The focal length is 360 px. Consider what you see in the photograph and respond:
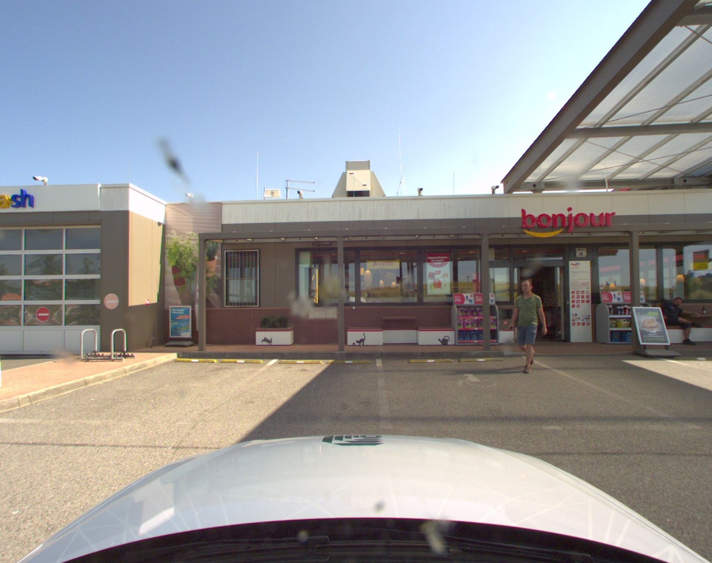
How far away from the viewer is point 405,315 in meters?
10.8

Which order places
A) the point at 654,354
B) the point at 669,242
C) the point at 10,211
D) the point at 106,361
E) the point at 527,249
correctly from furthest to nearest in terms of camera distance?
the point at 527,249 → the point at 669,242 → the point at 10,211 → the point at 654,354 → the point at 106,361

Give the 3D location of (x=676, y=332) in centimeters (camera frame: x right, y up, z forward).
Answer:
(877, -138, 1013)

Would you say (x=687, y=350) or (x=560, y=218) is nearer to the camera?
(x=687, y=350)

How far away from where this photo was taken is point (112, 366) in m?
7.18

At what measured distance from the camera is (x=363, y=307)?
10909 millimetres

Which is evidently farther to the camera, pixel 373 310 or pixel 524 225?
pixel 373 310

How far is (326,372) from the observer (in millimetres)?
7687

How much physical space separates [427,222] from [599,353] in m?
5.55

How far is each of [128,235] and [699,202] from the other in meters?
16.0

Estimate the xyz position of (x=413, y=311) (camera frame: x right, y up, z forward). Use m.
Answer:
(1.69, -0.90, 10.82)

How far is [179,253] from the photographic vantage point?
1118 cm

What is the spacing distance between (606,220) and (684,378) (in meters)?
5.85

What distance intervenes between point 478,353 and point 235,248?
300 inches

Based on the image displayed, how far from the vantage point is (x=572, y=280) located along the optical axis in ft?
35.4

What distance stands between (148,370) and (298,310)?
445 centimetres

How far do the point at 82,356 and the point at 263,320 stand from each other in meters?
4.43

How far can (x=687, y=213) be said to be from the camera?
10.8 metres

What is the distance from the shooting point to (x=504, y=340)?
33.7 ft

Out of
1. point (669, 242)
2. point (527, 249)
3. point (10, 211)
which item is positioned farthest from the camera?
point (527, 249)

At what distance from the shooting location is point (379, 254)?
1371cm

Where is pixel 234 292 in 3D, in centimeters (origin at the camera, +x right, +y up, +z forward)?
(-378, -33, 1117)

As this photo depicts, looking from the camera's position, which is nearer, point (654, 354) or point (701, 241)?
point (654, 354)
